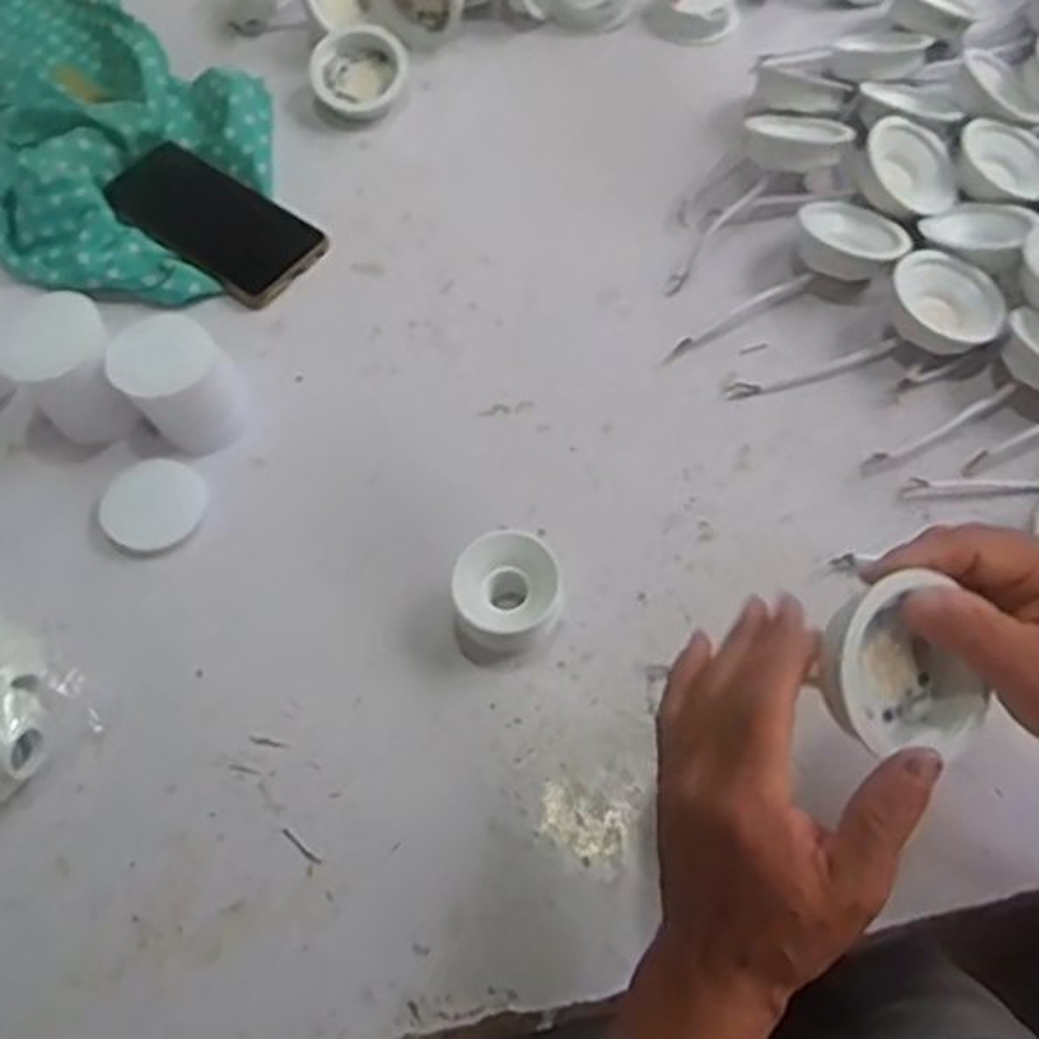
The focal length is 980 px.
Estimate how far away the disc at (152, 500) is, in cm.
58.9
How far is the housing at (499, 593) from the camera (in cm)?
53.0
